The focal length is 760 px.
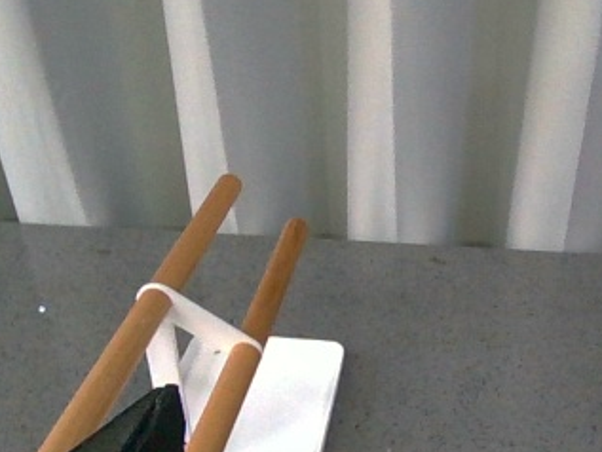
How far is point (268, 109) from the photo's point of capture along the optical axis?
0.66 m

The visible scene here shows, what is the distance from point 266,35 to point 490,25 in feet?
0.59

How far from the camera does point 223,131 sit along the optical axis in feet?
2.13

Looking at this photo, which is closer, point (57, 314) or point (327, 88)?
point (57, 314)

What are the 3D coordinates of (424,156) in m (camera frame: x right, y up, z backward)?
(0.106, 0.059, -0.645)

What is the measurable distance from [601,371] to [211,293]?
0.31m

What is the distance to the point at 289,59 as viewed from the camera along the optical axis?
25.64 inches

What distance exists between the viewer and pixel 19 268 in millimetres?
681

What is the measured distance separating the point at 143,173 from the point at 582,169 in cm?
40.7

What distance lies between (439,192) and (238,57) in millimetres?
206

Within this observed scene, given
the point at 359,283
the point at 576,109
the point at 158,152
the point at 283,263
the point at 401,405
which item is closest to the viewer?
the point at 283,263

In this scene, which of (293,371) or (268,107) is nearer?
(293,371)

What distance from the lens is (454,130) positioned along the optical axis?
64.2 centimetres

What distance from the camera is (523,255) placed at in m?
0.67

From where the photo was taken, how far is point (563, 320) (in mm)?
577

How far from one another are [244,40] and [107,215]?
0.23m

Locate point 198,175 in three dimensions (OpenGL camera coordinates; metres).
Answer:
(-0.089, 0.044, -0.697)

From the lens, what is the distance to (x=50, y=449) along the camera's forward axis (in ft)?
0.95

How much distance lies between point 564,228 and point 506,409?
22.7 cm

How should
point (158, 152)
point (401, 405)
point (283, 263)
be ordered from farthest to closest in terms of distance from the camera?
point (158, 152) → point (401, 405) → point (283, 263)

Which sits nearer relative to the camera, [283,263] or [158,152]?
[283,263]

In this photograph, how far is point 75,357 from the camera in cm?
56.7

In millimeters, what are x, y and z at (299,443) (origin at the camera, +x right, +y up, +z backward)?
(-1, -135, -471)
